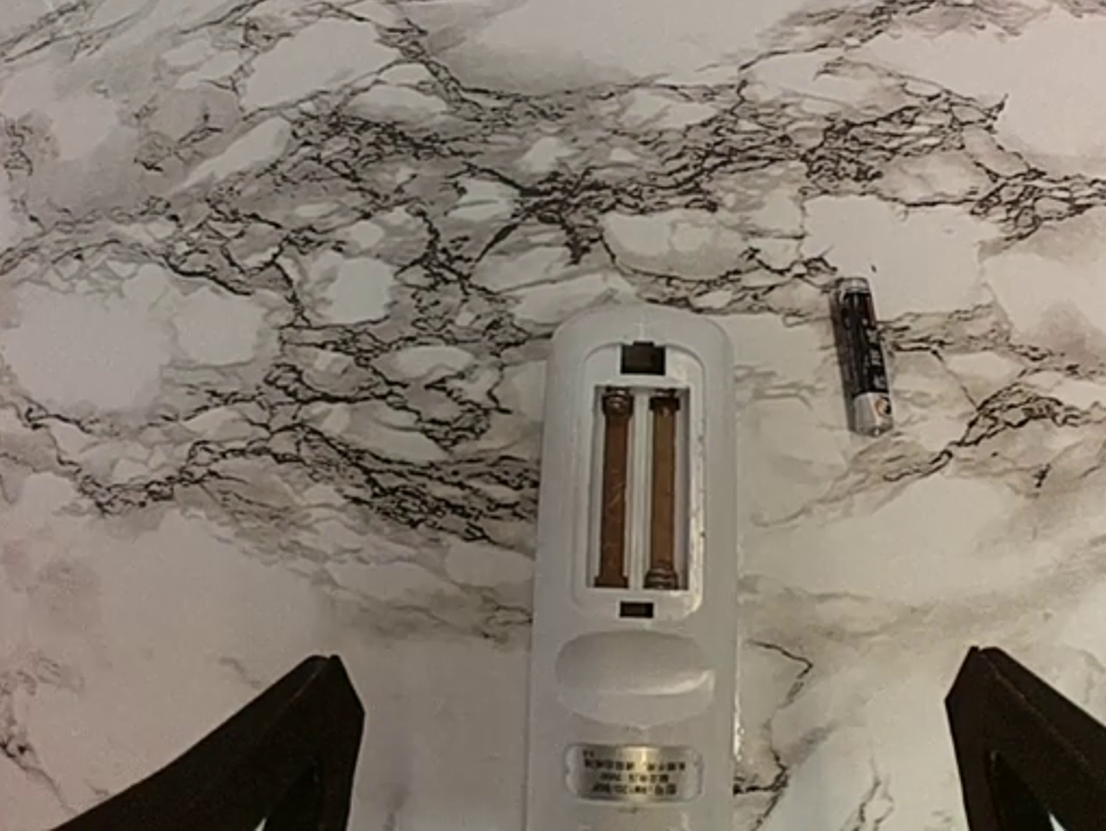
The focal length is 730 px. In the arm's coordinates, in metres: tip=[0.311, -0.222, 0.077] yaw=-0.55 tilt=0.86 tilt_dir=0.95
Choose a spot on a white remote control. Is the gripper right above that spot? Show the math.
White remote control: pixel (634, 571)
Going straight down, the gripper lands at: (637, 687)
Error right in the picture ≈ -0.001 m
Error up in the picture ≈ 0.024 m
Picture right, in the arm's axes = (cos(yaw), sin(yaw)) = (cos(-0.55), sin(-0.55)) = (0.853, -0.523)
Picture up, in the arm's axes = (-sin(yaw), cos(yaw)) = (0.523, 0.853)
Move = error right · picture right + error up · picture up = -0.001 · (0.853, -0.523) + 0.024 · (0.523, 0.853) = (0.012, 0.021) m
New position = tip + move = (0.311, -0.222) + (0.012, 0.021) = (0.323, -0.201) m
Length of the move = √(0.012² + 0.021²) = 0.024 m
Lined up (within 0.02 m)? 0.024 ≥ 0.02, so no
